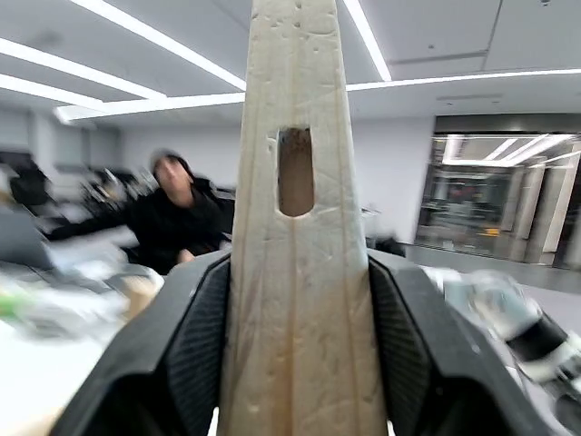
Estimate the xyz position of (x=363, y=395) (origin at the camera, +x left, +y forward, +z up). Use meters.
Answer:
(-0.016, 0.068, -0.039)

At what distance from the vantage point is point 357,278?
0.08m

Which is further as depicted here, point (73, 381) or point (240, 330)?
point (73, 381)

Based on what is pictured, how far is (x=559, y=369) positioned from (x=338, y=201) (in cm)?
39.9

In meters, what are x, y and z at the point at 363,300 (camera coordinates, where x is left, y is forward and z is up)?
(-0.018, 0.075, -0.017)

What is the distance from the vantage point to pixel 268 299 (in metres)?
0.08

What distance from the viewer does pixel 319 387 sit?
2.71 inches

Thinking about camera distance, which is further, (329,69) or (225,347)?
(329,69)

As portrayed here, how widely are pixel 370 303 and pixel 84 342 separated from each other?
61.8 cm

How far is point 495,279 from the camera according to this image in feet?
1.17

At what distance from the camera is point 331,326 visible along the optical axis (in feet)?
0.24

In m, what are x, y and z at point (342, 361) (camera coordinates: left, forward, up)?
(-0.012, 0.070, -0.032)

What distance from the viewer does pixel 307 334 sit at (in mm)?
73

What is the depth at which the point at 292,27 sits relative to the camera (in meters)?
0.11

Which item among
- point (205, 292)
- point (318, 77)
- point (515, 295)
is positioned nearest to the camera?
point (205, 292)

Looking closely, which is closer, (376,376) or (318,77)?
(376,376)

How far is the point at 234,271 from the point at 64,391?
1.600 ft

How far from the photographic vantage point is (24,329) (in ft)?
1.70

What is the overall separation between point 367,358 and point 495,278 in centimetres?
37.4

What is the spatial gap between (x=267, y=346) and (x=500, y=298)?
380 mm

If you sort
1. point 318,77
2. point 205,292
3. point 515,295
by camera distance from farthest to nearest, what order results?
point 515,295, point 318,77, point 205,292

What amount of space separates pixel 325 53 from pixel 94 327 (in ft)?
2.14

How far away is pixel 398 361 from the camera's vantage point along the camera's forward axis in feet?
0.20
